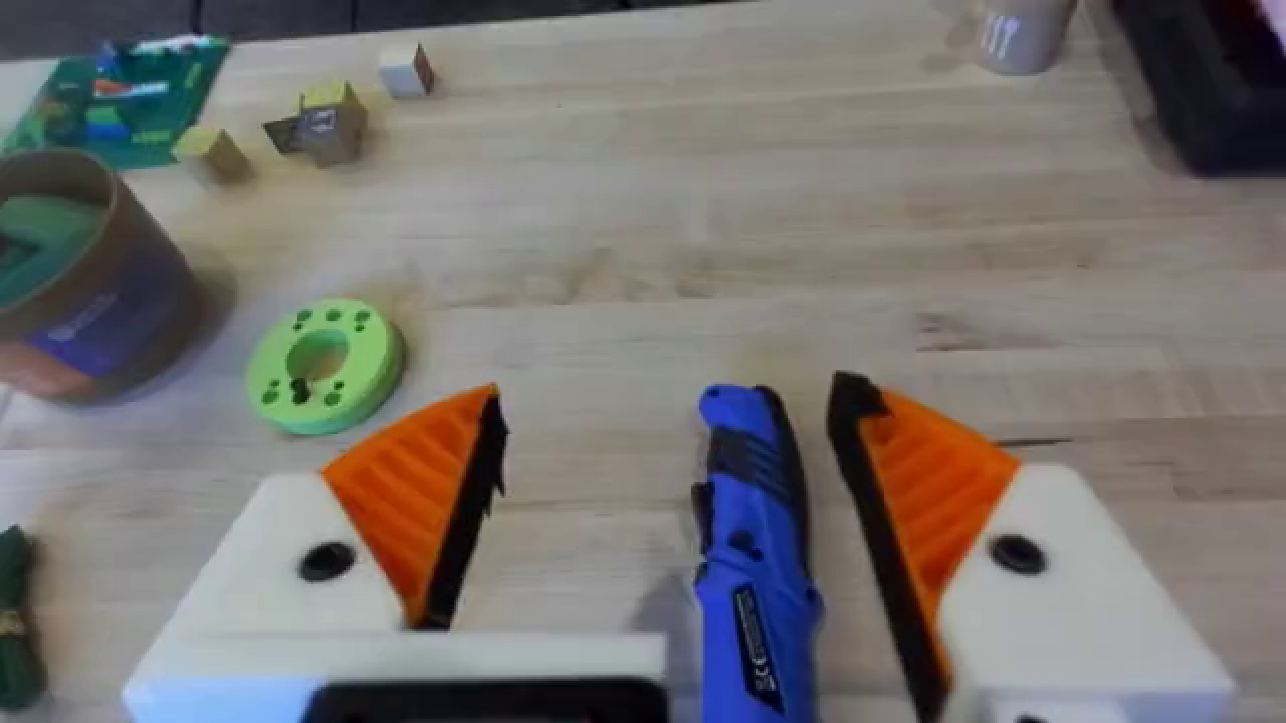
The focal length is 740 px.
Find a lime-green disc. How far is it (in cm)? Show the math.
Location: (322, 366)
Opposite edges: (259, 415), (391, 320)
Apparent size = sqrt((391 - 259)^2 + (415 - 320)^2) = 163 px
Real size: about 9.1 cm
Distance from the camera = focal length * real size / apparent size = 740 * 9.1 / 163 = 41.3 cm
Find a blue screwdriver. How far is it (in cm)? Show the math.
Location: (754, 533)
Opposite edges: (700, 553), (808, 553)
Apparent size = 808 - 700 = 108 px
Real size: about 5.0 cm
Distance from the camera = focal length * real size / apparent size = 740 * 5.0 / 108 = 34.3 cm
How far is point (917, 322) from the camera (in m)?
0.434
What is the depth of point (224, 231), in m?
0.535
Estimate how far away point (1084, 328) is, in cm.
42.0
